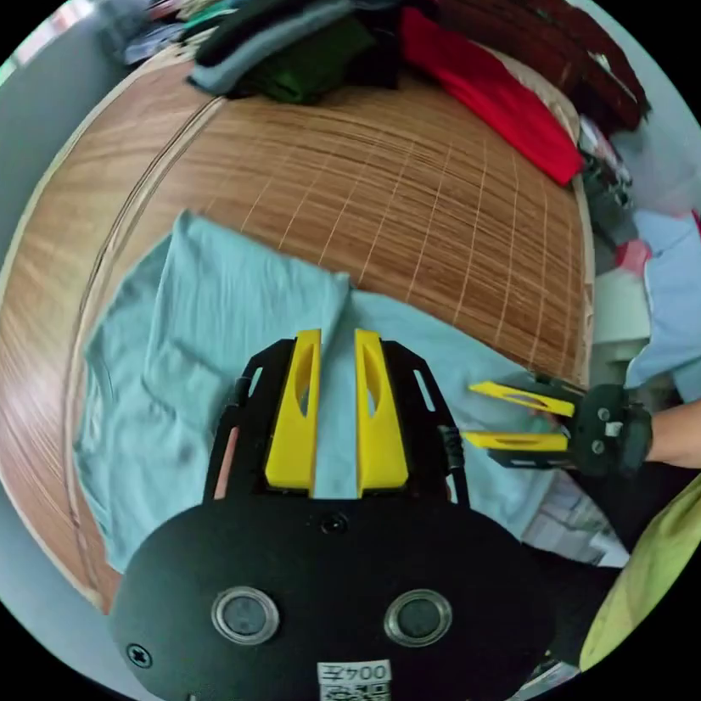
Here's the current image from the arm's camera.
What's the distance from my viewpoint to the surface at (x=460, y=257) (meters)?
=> 0.280 meters
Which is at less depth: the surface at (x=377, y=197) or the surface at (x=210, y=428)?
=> the surface at (x=210, y=428)
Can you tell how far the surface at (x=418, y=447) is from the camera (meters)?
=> 0.072 meters
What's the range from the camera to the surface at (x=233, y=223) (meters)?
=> 0.256 meters
